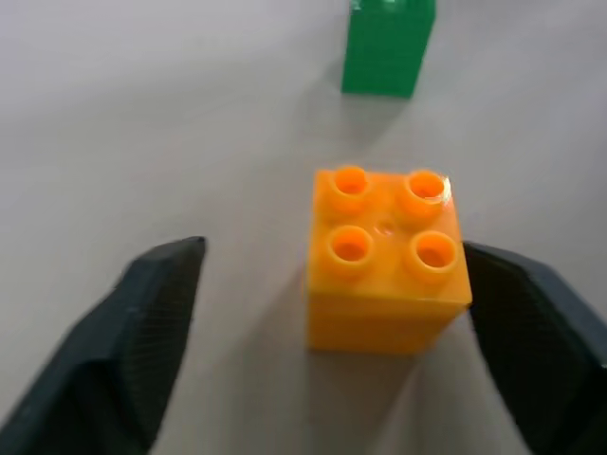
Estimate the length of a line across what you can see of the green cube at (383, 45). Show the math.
Physical size ≈ 3.0 cm
Opposite edges: (347, 41), (425, 50)
Apparent size = √((425 - 347)² + (50 - 41)²) = 79 px
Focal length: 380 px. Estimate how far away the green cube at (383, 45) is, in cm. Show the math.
Depth = focal length · physical size / apparent size = 380 · 3.0 / 79 = 14.4 cm
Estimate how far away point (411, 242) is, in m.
0.07
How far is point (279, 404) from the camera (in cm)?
9.2
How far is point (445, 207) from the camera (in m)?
0.08
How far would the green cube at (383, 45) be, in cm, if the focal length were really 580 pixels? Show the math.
Depth = focal length · physical size / apparent size = 580 · 3.0 / 79 = 22.0 cm
